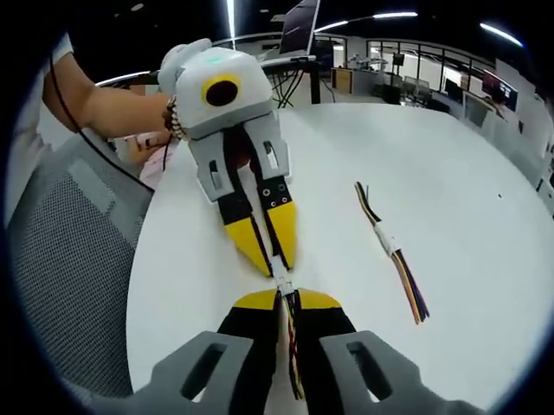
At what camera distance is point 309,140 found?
0.976ft

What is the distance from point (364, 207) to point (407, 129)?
1.096 feet

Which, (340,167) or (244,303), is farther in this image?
(340,167)

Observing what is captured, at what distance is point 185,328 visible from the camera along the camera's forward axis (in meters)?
0.108

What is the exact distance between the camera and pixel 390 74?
3.218 meters

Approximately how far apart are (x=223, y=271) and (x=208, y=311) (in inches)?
1.49

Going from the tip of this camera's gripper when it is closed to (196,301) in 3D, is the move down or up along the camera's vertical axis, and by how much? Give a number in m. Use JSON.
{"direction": "down", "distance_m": 0.020}

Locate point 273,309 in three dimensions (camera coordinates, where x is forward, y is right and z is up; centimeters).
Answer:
(8.4, -0.5, -5.1)

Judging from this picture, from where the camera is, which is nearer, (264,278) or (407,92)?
(264,278)

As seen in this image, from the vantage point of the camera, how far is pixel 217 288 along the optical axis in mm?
134

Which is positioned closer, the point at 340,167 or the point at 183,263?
the point at 183,263

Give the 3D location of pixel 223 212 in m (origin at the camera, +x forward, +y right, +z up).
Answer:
(0.135, -0.046, -0.001)

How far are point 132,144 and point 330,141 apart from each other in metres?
1.010

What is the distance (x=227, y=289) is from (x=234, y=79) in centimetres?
15.5

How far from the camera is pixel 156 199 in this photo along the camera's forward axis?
0.749ft

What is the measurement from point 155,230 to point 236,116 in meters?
0.166

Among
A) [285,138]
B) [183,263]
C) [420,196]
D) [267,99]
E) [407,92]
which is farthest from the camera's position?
[407,92]

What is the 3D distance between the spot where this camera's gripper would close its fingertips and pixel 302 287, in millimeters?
5

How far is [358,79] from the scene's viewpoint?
3380 millimetres

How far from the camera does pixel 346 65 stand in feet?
12.109

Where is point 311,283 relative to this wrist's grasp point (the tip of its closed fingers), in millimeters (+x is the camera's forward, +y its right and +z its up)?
(4, 10, 0)

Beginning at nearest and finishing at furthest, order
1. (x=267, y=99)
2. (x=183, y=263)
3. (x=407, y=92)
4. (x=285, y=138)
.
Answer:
(x=267, y=99) → (x=183, y=263) → (x=285, y=138) → (x=407, y=92)

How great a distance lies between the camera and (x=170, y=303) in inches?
4.82

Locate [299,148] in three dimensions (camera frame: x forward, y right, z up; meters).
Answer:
(0.279, 0.025, 0.099)

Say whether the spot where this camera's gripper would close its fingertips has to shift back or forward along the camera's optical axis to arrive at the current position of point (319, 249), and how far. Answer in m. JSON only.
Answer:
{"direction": "forward", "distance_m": 0.024}

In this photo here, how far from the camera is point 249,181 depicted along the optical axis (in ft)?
0.754

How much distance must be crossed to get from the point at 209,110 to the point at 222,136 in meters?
0.035
